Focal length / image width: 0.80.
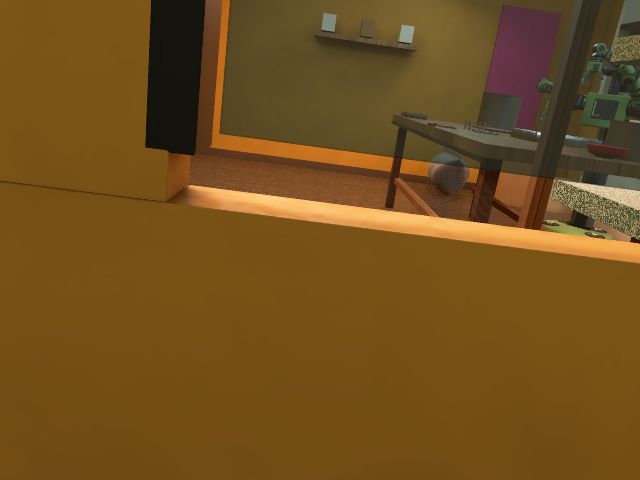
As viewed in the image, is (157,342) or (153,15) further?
(157,342)

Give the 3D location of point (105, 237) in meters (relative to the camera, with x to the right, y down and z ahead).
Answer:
(-0.218, -0.003, 0.522)

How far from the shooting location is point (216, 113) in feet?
20.673

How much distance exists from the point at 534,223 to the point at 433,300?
2.977ft

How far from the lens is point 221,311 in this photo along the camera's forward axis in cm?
54.8

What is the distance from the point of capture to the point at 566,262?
0.539 meters

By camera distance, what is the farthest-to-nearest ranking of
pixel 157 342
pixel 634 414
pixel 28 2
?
pixel 634 414 → pixel 157 342 → pixel 28 2

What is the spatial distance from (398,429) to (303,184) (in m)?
4.878

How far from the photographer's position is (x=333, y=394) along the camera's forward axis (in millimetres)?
579

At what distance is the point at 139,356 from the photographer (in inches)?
22.09

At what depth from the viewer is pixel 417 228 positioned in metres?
0.554

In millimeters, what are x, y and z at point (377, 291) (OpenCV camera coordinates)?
(61, 55, 545)

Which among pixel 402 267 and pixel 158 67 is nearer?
pixel 158 67

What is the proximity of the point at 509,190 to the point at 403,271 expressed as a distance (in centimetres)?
570.9

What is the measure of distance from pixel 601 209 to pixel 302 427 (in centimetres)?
78.6

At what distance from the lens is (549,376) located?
1.896 ft

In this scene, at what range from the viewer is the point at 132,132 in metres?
0.493

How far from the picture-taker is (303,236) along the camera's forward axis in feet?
1.725

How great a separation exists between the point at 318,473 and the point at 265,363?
0.158 m

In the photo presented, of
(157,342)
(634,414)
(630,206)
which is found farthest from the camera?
(630,206)

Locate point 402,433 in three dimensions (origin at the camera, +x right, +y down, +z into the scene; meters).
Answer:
(0.096, 0.225, 0.596)

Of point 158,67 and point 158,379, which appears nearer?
point 158,67

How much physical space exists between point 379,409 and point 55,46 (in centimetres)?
49.7
